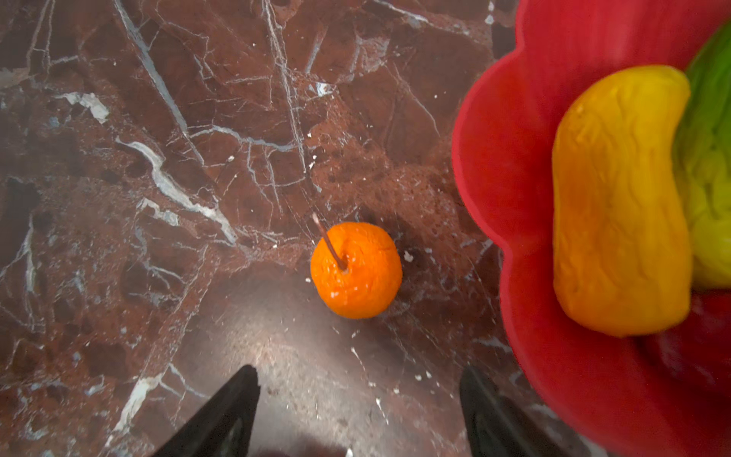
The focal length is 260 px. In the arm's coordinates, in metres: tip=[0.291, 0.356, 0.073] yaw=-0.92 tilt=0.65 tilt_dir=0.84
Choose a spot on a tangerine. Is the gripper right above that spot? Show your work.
Tangerine: at (359, 291)
Going straight down, the gripper lands at: (367, 337)
Offset right in the picture ≈ 0.000 m
Offset up in the picture ≈ 0.028 m
Picture right, in the arm's axes = (cos(yaw), sin(yaw)) = (cos(-0.92), sin(-0.92)) = (0.606, -0.796)
Picture up, in the arm's axes = (-sin(yaw), cos(yaw)) = (0.796, 0.606)
Move = offset right × picture right + offset up × picture up = 0.000 × (0.606, -0.796) + 0.028 × (0.796, 0.606) = (0.022, 0.017) m
Goal = tip + move = (0.291, 0.356) + (0.022, 0.017) = (0.313, 0.373) m
Distance to move = √(0.022² + 0.017²) = 0.028 m
Lined up (within 0.02 m)? 0.028 ≥ 0.02, so no
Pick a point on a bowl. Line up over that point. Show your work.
Bowl: at (623, 403)
Going straight down, the gripper lands at: (367, 337)
Offset right in the picture ≈ 0.106 m
Offset up in the picture ≈ -0.013 m
Picture right, in the arm's axes = (cos(yaw), sin(yaw)) = (cos(-0.92), sin(-0.92)) = (0.606, -0.796)
Picture up, in the arm's axes = (-sin(yaw), cos(yaw)) = (0.796, 0.606)
Move = offset right × picture right + offset up × picture up = 0.106 × (0.606, -0.796) + (-0.013) × (0.796, 0.606) = (0.054, -0.092) m
Goal = tip + move = (0.291, 0.356) + (0.054, -0.092) = (0.345, 0.264) m
Distance to move = √(0.054² + (-0.092)²) = 0.107 m
Lined up before moving (within 0.02 m)? 0.107 ≥ 0.02, so no
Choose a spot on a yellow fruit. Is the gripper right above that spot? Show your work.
Yellow fruit: at (623, 259)
Going straight down, the gripper lands at: (367, 337)
Offset right in the picture ≈ 0.112 m
Offset up in the picture ≈ 0.041 m
Picture right, in the arm's axes = (cos(yaw), sin(yaw)) = (cos(-0.92), sin(-0.92)) = (0.606, -0.796)
Picture up, in the arm's axes = (-sin(yaw), cos(yaw)) = (0.796, 0.606)
Move = offset right × picture right + offset up × picture up = 0.112 × (0.606, -0.796) + 0.041 × (0.796, 0.606) = (0.101, -0.064) m
Goal = tip + move = (0.291, 0.356) + (0.101, -0.064) = (0.392, 0.292) m
Distance to move = √(0.101² + (-0.064)²) = 0.120 m
Lined up (within 0.02 m)? 0.120 ≥ 0.02, so no
